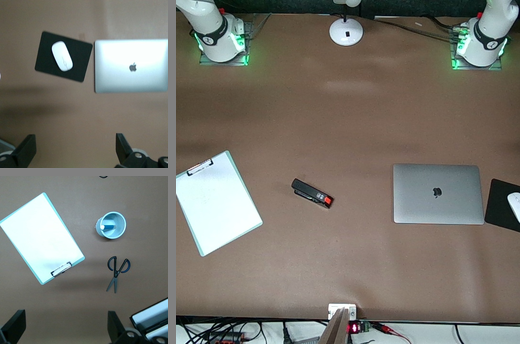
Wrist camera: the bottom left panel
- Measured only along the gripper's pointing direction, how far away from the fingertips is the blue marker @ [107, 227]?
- Approx. 35.7 cm.
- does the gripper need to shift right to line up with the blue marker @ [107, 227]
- Yep.
